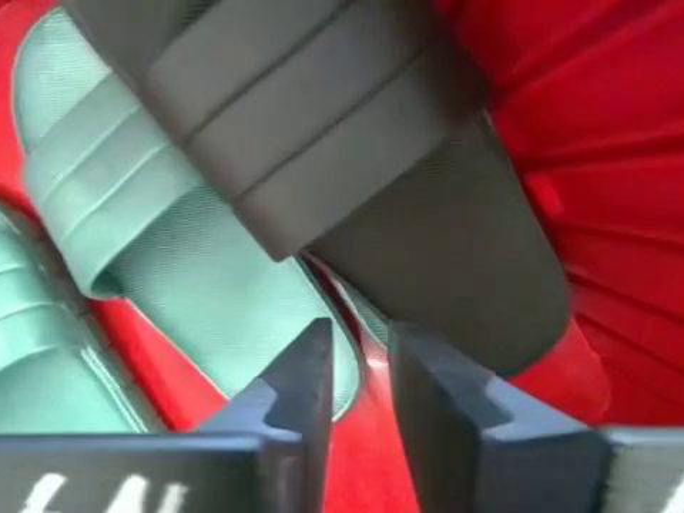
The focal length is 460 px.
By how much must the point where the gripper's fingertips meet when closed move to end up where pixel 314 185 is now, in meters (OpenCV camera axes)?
(-0.015, -0.040, 0.031)

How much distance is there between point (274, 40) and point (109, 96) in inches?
4.33

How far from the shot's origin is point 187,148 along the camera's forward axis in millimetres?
146

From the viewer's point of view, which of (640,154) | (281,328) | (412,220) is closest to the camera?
(640,154)

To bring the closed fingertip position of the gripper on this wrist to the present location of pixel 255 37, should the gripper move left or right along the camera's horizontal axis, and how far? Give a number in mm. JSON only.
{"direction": "left", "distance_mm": 32}

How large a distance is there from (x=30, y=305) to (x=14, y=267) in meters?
0.024

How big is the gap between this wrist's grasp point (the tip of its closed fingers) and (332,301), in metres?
0.147

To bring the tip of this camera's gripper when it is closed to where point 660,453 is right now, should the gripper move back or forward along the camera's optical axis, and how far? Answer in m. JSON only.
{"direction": "back", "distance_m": 0.074}

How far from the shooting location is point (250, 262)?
0.248 meters

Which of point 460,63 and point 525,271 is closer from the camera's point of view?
point 460,63

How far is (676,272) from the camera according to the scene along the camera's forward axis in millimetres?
142

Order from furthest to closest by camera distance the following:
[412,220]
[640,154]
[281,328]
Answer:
[281,328], [412,220], [640,154]

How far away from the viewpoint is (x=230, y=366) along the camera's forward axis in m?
0.256

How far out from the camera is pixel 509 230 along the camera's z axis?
19.3 cm

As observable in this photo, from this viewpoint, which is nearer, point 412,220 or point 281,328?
point 412,220

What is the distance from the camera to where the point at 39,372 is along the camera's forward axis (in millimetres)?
251

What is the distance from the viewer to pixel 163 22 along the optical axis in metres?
0.139

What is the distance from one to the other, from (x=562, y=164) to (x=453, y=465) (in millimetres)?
132

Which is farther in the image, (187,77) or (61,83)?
(61,83)

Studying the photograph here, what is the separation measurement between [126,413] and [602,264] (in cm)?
25.4

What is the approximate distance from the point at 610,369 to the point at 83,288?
27.9 cm

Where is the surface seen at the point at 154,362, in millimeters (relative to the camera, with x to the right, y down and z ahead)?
(-117, 66, 281)

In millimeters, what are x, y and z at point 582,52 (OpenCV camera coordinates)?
(61, -52, 119)

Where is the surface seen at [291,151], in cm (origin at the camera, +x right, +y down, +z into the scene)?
(-1.5, -3.2, 13.9)

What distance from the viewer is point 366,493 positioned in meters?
0.284

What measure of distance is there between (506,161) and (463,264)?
4.4cm

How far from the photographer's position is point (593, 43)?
0.114 meters
